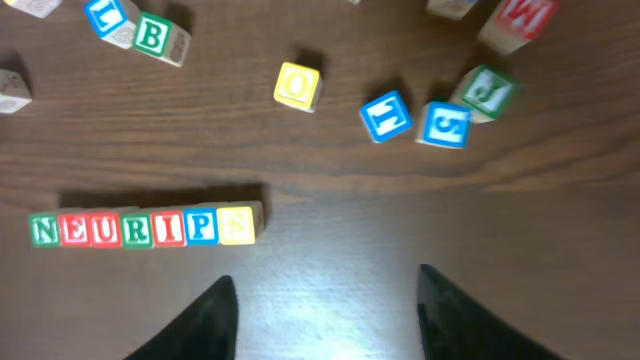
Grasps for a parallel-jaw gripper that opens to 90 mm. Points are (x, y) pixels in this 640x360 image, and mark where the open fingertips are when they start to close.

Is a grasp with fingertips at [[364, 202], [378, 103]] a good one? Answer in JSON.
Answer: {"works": false, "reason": "finger_hits_object"}

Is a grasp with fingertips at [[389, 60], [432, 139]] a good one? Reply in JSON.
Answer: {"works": false, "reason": "slips"}

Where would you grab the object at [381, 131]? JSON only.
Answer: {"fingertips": [[354, 135], [413, 103]]}

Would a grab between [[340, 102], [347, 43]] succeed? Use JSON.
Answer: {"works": false, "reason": "misses"}

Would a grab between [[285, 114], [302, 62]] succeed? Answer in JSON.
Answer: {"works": true}

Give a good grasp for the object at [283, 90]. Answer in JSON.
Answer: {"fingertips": [[272, 82], [332, 100]]}

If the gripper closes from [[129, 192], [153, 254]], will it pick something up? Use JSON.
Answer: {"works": true}

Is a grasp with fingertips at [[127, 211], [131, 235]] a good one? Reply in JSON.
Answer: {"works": false, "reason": "too_narrow"}

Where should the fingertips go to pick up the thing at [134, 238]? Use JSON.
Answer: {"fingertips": [[149, 195], [155, 251]]}

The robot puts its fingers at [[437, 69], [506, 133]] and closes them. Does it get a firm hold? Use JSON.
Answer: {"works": true}

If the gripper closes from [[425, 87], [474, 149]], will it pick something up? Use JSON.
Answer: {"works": true}

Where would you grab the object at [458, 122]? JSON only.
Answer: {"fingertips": [[432, 87], [480, 141]]}

